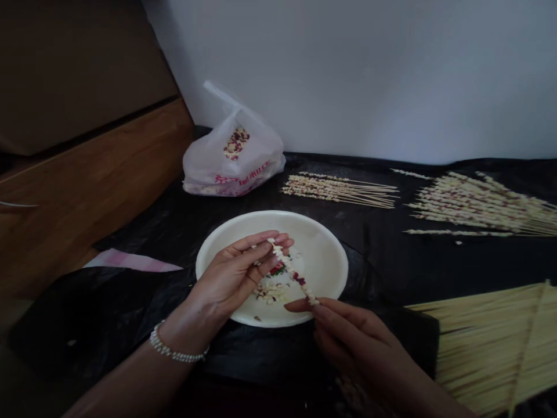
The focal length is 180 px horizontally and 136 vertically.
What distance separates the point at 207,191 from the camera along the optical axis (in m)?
0.414

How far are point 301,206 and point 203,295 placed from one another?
30.2 centimetres

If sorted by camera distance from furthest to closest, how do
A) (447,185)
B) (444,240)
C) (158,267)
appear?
1. (447,185)
2. (444,240)
3. (158,267)

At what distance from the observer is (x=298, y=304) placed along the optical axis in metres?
0.199

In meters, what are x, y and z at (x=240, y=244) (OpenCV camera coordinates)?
(-0.051, 0.063, 0.239)

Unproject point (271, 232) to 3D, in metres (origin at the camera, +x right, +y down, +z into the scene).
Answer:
(-0.009, 0.042, 0.240)

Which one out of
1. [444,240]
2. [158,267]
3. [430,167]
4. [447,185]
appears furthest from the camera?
[430,167]

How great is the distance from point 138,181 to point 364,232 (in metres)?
0.499

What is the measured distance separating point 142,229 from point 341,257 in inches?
15.56

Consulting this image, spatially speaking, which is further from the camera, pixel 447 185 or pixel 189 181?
pixel 447 185

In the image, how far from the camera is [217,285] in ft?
0.599

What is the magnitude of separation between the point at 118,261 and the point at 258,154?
0.366 m

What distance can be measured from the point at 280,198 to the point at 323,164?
200 millimetres

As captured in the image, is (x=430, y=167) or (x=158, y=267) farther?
(x=430, y=167)

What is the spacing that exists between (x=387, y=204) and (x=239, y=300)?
38.3cm

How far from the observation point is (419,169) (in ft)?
1.670

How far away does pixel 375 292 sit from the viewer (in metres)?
0.278

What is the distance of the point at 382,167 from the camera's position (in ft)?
1.705

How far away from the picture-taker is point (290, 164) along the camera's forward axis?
531mm

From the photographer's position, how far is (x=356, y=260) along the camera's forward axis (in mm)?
318

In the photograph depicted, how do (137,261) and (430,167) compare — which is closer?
(137,261)

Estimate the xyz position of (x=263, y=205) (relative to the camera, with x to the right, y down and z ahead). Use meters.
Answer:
(-0.037, -0.010, 0.425)

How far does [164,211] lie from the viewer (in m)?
0.403
